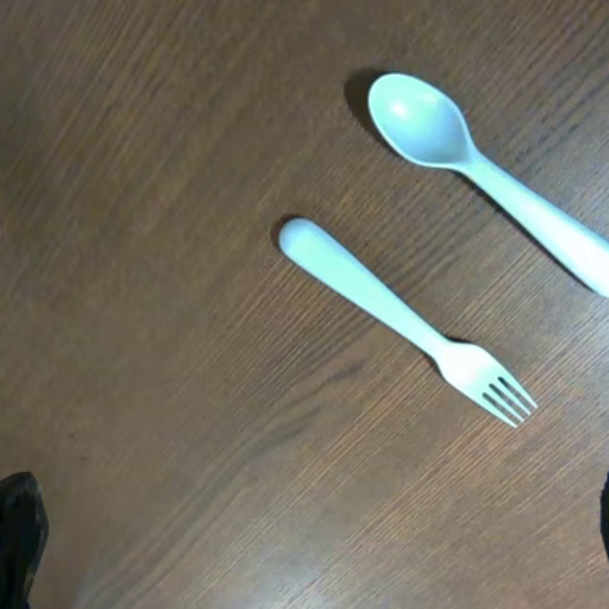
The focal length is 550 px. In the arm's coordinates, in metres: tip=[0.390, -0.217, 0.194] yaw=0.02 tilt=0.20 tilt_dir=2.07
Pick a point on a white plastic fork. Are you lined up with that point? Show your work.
White plastic fork: pixel (469, 366)
Going straight down, the gripper lands at: (346, 277)
Gap right in the picture ≈ 0.066 m
Gap up in the picture ≈ -0.046 m
Picture right, in the arm's axes = (cos(yaw), sin(yaw)) = (cos(0.02), sin(0.02)) = (1.000, 0.020)
Picture up, in the arm's axes = (-sin(yaw), cos(yaw)) = (-0.020, 1.000)
Move = gap right * picture right + gap up * picture up = 0.066 * (1.000, 0.020) + (-0.046) * (-0.020, 1.000) = (0.067, -0.045) m
Goal = tip + move = (0.390, -0.217) + (0.067, -0.045) = (0.457, -0.262) m
Distance to move = sqrt(0.067^2 + (-0.045)^2) = 0.081 m
Lined up (within 0.02 m)? 0.081 >= 0.02, so no
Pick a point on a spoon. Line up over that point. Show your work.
Spoon: pixel (416, 112)
Going straight down, the gripper lands at: (346, 277)
Gap right in the picture ≈ 0.032 m
Gap up in the picture ≈ 0.081 m
Picture right, in the arm's axes = (cos(yaw), sin(yaw)) = (cos(0.02), sin(0.02)) = (1.000, 0.020)
Picture up, in the arm's axes = (-sin(yaw), cos(yaw)) = (-0.020, 1.000)
Move = gap right * picture right + gap up * picture up = 0.032 * (1.000, 0.020) + 0.081 * (-0.020, 1.000) = (0.030, 0.082) m
Goal = tip + move = (0.390, -0.217) + (0.030, 0.082) = (0.420, -0.135) m
Distance to move = sqrt(0.030^2 + 0.082^2) = 0.087 m
Lined up already (within 0.02 m)? 0.087 >= 0.02, so no
